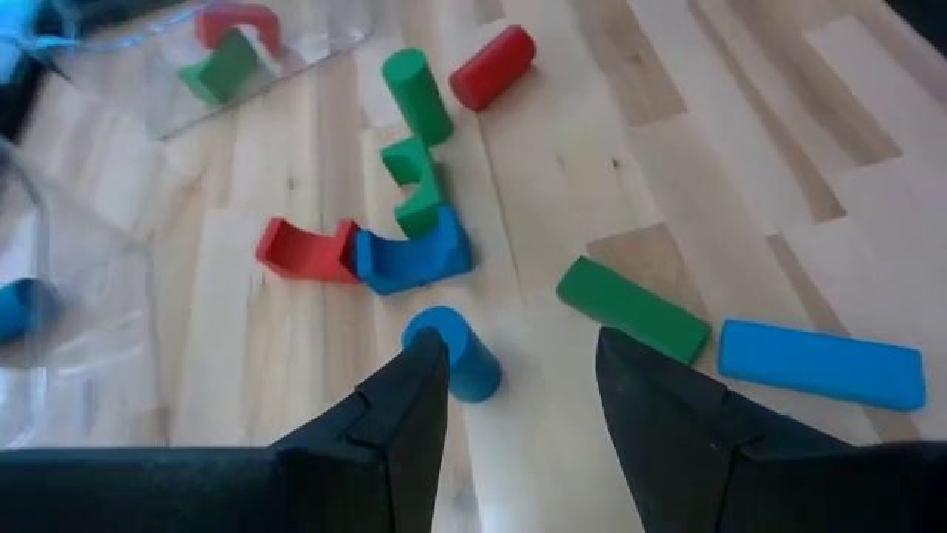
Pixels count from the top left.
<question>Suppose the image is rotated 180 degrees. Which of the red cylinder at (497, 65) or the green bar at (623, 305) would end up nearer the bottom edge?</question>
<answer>the red cylinder</answer>
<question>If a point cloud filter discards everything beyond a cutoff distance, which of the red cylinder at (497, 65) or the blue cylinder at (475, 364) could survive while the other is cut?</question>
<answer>the blue cylinder</answer>
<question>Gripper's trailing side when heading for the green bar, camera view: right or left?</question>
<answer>left</answer>
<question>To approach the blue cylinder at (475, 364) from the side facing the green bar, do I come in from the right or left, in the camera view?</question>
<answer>right</answer>
